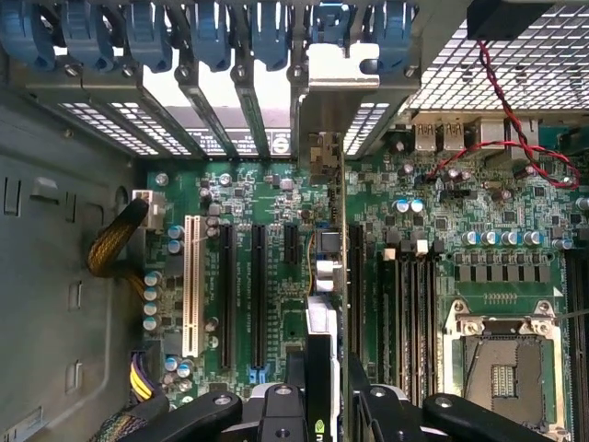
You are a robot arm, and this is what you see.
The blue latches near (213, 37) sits 11.6 cm from the camera.
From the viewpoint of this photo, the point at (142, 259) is 23.4 cm away.
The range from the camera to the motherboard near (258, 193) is 23.9 cm.
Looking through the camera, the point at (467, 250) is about 23.6 cm away.
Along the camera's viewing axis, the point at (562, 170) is 24.0 cm out.
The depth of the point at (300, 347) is 23.2 cm.
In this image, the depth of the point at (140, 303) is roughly 24.1 cm.
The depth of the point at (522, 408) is 22.8 cm.
